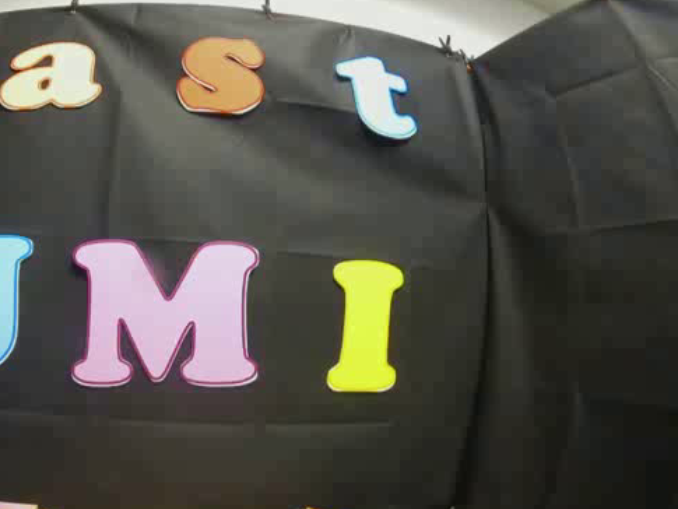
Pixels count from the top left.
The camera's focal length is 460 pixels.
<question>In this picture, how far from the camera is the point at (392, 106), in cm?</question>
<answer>It's about 110.2 cm away.</answer>
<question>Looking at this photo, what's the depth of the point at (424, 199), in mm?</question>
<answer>The depth is 1083 mm.</answer>
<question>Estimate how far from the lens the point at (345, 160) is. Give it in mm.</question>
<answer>Estimated at 1026 mm.</answer>
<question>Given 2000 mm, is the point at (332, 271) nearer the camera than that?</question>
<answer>Yes.</answer>
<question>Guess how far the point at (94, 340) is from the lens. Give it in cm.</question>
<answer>Estimated at 75.4 cm.</answer>
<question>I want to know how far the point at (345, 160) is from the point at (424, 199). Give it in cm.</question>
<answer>Around 21.1 cm.</answer>
